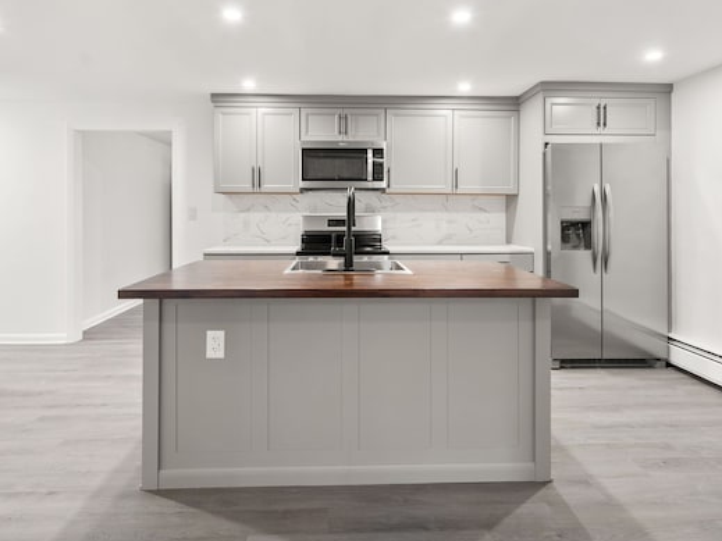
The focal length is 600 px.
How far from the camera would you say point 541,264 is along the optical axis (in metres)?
4.76

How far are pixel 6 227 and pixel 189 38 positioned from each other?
9.67ft

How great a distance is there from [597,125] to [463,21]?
76.5 inches

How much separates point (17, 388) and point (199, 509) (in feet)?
7.71

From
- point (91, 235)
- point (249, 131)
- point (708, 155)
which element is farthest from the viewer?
point (91, 235)

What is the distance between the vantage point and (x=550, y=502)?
2328mm

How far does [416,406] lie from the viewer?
2.52 m

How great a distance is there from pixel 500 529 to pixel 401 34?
2.66 metres

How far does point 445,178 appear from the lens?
17.1 feet

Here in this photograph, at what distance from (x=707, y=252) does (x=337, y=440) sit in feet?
10.6

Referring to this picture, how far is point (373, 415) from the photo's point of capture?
2.50 meters

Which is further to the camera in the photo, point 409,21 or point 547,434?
point 409,21

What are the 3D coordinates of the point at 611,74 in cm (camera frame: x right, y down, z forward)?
(182, -143, 441)

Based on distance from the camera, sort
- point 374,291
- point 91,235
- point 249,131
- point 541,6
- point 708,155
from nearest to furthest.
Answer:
point 374,291 → point 541,6 → point 708,155 → point 249,131 → point 91,235

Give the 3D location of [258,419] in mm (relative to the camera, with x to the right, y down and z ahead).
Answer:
(-426, 615, 2471)

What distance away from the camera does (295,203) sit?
18.0ft

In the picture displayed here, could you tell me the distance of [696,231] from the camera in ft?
14.5

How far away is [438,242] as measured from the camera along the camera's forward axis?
18.4 feet

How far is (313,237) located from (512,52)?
2235mm

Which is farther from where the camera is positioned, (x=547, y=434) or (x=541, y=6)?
(x=541, y=6)

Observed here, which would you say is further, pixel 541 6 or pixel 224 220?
pixel 224 220

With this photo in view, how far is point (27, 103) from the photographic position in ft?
17.3

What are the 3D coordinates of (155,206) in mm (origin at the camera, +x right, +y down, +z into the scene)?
(-2975, -924, 8594)
